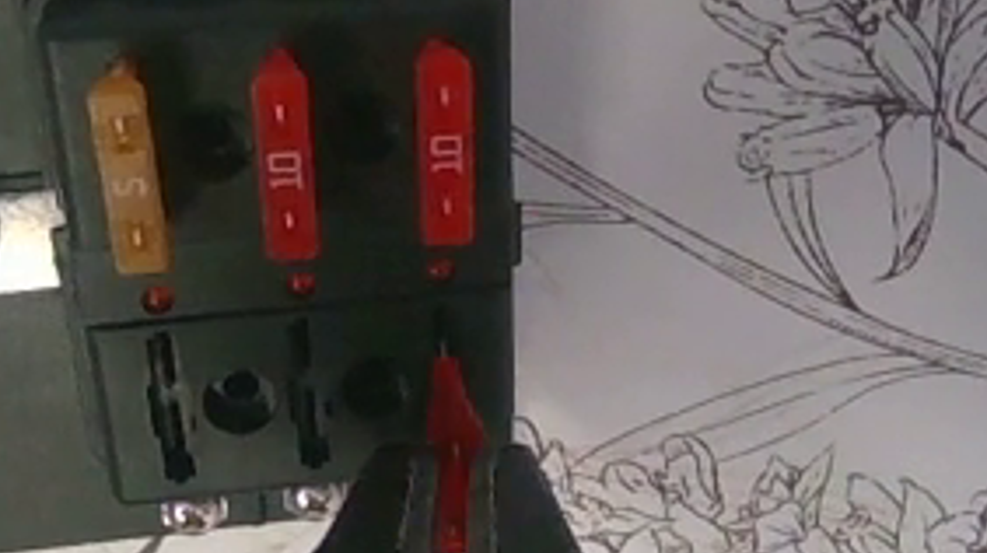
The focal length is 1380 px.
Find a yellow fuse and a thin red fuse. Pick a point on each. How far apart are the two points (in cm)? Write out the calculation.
Yellow fuse: at (117, 99), depth ≈ 12.5 cm
Thin red fuse: at (281, 89), depth ≈ 12.9 cm
Offset across the image ≈ 1.5 cm
Depth offset = 12.9 - 12.5 = 0.4 cm
Distance = √(offset across the image² + depth offset²) = √(1.5² + 0.4²) = 1.6 cm
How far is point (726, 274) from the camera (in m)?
0.18
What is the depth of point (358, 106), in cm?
13.7
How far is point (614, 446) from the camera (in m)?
0.19
